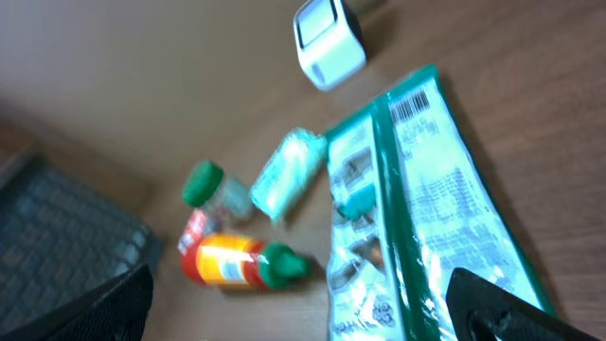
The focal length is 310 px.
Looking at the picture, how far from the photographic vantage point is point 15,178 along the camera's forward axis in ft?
1.545

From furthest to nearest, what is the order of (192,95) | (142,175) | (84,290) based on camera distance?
(142,175)
(192,95)
(84,290)

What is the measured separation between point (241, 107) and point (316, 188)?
449 millimetres

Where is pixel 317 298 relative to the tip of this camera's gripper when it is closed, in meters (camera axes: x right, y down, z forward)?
(0.015, 0.076, 0.169)

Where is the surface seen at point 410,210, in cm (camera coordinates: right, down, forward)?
(7.8, 2.9, 21.7)

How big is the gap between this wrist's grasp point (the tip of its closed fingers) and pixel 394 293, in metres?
0.120

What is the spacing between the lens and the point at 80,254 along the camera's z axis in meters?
0.505

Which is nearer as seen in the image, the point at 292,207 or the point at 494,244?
the point at 494,244

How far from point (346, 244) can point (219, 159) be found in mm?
497

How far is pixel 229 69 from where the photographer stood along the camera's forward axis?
660mm

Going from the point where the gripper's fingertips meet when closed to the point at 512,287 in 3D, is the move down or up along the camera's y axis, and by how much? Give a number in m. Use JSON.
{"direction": "down", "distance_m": 0.026}

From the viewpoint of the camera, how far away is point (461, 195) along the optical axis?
20.1 cm

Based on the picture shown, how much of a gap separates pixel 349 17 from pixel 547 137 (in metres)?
0.325

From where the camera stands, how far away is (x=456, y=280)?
0.295 ft

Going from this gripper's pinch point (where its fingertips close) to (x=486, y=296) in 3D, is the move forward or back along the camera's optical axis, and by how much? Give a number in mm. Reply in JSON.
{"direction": "back", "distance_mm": 19}

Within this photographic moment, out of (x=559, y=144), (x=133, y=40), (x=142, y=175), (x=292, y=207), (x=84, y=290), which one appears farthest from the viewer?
(x=142, y=175)

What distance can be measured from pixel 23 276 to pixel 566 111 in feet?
2.127

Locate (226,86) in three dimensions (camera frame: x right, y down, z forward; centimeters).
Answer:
(-16.6, -18.9, 69.7)

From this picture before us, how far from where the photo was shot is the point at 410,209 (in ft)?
0.713

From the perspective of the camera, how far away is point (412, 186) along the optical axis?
0.230 meters

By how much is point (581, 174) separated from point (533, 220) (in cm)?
3.6

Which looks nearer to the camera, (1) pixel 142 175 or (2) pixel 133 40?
(2) pixel 133 40

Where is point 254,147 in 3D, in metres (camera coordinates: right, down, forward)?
(-0.085, -0.042, 0.570)

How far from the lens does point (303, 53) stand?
455 millimetres

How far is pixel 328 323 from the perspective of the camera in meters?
0.242

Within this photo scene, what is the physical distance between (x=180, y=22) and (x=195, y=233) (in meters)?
0.410

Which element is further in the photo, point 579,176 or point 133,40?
point 133,40
